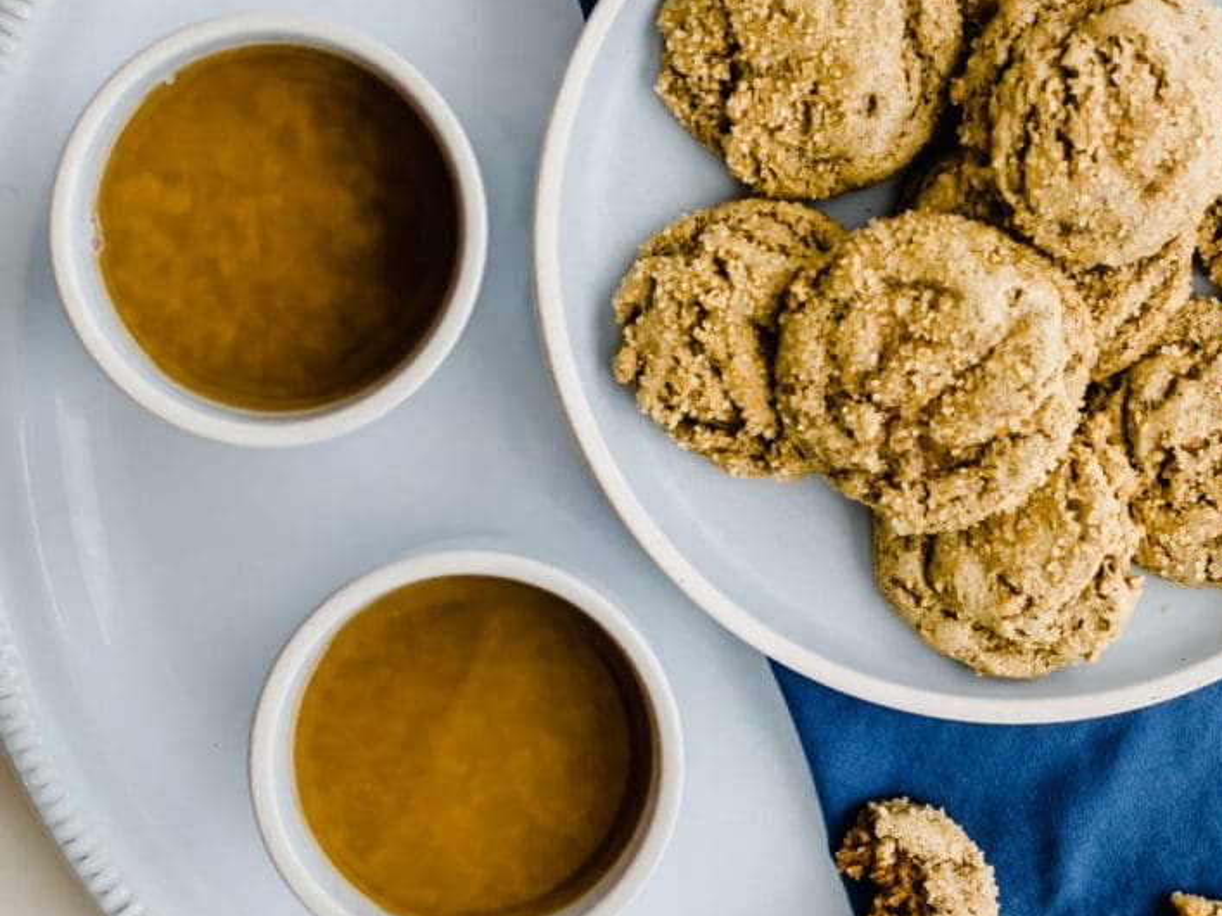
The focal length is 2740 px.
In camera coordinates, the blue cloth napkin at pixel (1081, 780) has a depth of 63.8 centimeters.
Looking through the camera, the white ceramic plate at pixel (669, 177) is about 60.2 centimeters away.
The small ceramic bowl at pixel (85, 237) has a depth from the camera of 56.5 centimeters.
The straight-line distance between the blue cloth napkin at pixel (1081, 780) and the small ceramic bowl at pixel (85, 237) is 25.6 centimeters.
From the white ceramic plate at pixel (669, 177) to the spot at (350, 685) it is 13.0 centimeters.
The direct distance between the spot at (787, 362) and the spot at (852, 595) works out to 6.2 centimeters.
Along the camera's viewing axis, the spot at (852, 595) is 60.9 centimeters out.
